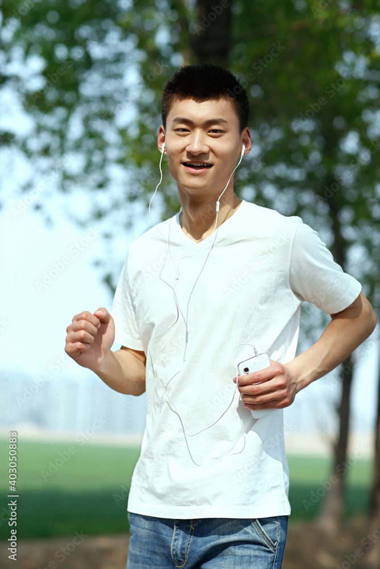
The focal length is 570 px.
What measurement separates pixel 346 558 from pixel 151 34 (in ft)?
27.9

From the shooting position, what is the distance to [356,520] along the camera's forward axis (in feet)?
39.9

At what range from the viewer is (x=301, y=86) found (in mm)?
7574

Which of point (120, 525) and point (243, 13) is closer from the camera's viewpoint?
point (243, 13)

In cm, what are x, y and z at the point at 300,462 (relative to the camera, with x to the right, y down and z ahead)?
(599, 965, 3102)

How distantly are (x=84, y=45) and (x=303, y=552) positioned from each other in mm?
8613

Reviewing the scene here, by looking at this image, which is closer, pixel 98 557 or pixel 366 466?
pixel 98 557

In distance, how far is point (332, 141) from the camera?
29.3ft

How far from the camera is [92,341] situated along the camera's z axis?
1.97 meters

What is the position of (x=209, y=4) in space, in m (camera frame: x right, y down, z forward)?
(0.22, -3.20, 6.53)

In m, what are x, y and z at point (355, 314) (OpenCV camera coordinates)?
(0.59, 0.11, 2.05)

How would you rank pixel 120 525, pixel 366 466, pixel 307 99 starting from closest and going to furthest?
pixel 307 99 < pixel 120 525 < pixel 366 466

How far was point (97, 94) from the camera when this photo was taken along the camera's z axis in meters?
7.72

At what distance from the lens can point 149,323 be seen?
2121 millimetres

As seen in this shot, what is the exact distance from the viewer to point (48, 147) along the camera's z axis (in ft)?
23.9

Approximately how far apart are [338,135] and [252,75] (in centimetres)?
223

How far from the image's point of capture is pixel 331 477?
10.9 meters

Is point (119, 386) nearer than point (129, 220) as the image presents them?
Yes

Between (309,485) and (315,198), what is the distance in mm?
16562

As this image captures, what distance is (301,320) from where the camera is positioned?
28.8ft

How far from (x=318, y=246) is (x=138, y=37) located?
6.57 m

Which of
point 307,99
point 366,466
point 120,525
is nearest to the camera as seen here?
point 307,99

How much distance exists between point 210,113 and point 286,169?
6839mm
